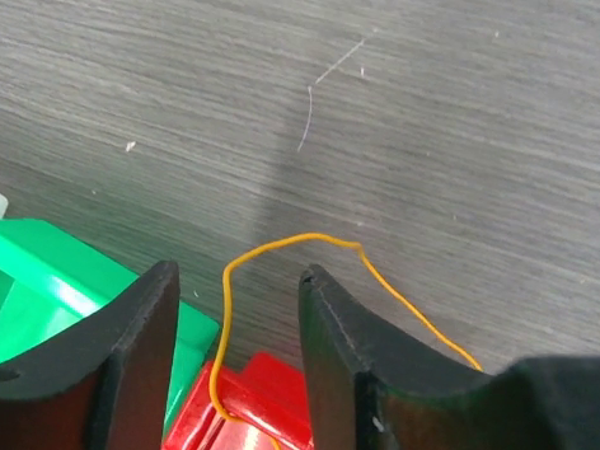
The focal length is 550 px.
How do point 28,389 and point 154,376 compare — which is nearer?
point 28,389

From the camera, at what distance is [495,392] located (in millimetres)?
43

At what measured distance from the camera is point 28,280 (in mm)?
174

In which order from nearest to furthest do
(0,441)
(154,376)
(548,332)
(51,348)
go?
(0,441)
(51,348)
(154,376)
(548,332)

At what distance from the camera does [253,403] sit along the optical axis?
0.540ft

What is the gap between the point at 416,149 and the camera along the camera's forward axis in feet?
0.787

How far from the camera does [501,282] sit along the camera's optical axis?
0.237 meters

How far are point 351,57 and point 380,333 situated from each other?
17.3 cm

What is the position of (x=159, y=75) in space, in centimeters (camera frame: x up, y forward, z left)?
(7.0, 25.1, 6.6)

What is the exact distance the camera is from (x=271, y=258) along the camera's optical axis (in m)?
0.246

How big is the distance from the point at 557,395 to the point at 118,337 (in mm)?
71

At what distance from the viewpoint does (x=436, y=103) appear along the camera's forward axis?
0.239 meters

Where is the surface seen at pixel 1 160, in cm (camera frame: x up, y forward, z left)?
(3.2, 25.9, 14.8)

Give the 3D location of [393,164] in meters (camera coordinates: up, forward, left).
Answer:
(0.026, 0.241, -0.040)

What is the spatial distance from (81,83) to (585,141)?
0.224 metres

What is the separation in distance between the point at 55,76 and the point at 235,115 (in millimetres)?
93

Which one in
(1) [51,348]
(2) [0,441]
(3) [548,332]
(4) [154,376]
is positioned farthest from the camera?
(3) [548,332]

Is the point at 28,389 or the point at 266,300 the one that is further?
the point at 266,300

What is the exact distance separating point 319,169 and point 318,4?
0.074 meters

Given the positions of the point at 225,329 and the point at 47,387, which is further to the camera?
the point at 225,329

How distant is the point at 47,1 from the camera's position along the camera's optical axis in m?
0.256

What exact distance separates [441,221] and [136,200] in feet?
0.449

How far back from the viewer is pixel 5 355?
10.07 inches
